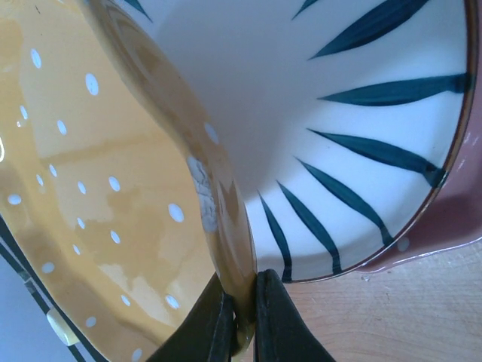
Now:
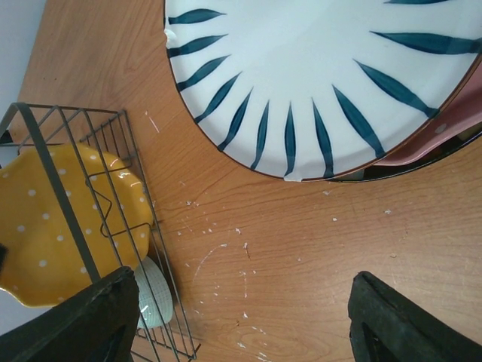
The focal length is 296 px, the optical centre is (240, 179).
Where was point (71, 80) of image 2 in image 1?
hidden
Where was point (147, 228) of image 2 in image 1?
hidden
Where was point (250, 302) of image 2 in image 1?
hidden
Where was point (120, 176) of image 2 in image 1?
hidden
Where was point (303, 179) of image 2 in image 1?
hidden
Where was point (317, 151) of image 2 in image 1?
[273, 244]
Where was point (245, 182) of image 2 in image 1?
hidden
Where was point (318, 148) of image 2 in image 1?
[274, 241]
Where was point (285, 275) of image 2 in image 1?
hidden
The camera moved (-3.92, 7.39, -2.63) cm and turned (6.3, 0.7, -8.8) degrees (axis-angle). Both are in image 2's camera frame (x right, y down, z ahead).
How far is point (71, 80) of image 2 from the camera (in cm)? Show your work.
Match in image 1: hidden, so can't triangulate
Depth ≈ 47.5 cm
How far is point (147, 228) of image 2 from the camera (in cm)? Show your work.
Match in image 1: hidden, so can't triangulate
Depth ≈ 41.3 cm
